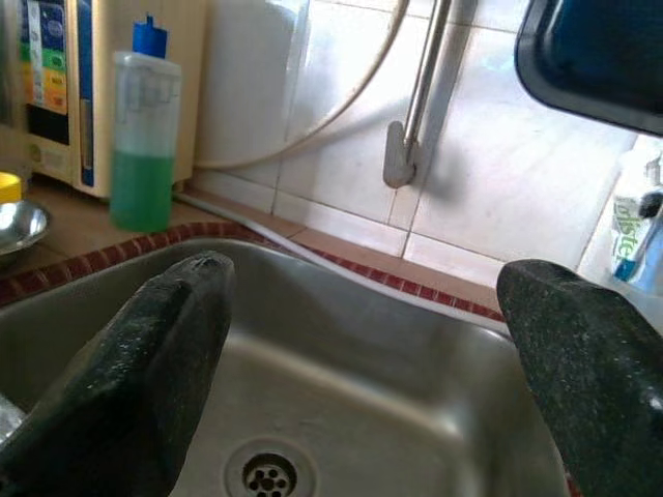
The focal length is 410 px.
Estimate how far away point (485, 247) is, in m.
0.478
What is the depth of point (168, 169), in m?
0.417
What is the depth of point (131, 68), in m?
0.367
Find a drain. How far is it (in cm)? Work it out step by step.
Location: (267, 466)
Edges: (226, 468), (312, 468)
Size in the image = 312 - 226 = 86 px
Physical size ≈ 7.9 cm
Distance = focal length × physical size / size in the image = 410 × 7.9 / 86 = 37.7 cm
